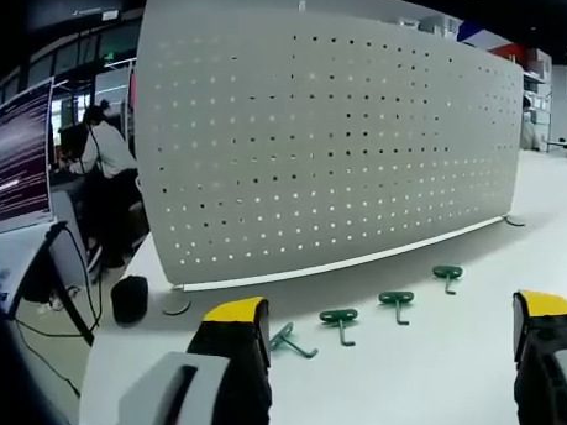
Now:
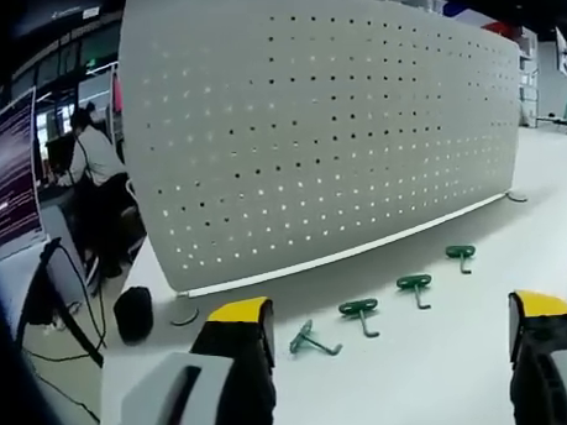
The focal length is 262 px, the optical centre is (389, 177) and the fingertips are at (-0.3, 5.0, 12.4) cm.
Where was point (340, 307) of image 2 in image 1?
[321, 314]
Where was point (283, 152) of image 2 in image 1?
[282, 164]
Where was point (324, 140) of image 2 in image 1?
[323, 154]
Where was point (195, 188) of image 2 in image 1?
[197, 190]
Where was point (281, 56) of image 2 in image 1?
[290, 72]
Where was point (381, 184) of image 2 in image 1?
[374, 201]
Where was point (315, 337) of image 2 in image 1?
[294, 339]
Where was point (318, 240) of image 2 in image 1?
[309, 250]
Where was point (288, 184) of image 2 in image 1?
[284, 194]
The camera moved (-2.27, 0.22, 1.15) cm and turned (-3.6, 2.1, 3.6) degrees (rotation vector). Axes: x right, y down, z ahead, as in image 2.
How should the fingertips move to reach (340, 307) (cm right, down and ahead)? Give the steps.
In image 1: (321, 314)
Lens distortion: too large to triangulate
Estimated depth ≈ 25.9 cm
Right of the camera ≈ -5.4 cm
Down from the camera ≈ 14.2 cm
Offset = (right, down, depth) - fingertips = (-5.4, 14.2, 25.9) - (-0.3, 5.0, 12.4) = (-5.1, 9.2, 13.5) cm
Is that point where the fingertips would close? no
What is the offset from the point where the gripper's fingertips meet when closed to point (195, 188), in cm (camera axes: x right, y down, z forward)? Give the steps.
In image 1: (197, 190)
Lens distortion: too large to triangulate
Estimated depth ≈ 24.2 cm
Right of the camera ≈ -22.4 cm
Down from the camera ≈ 1.2 cm
Offset = (right, down, depth) - fingertips = (-22.4, 1.2, 24.2) - (-0.3, 5.0, 12.4) = (-22.1, -3.8, 11.8) cm
Is that point where the fingertips would close? no
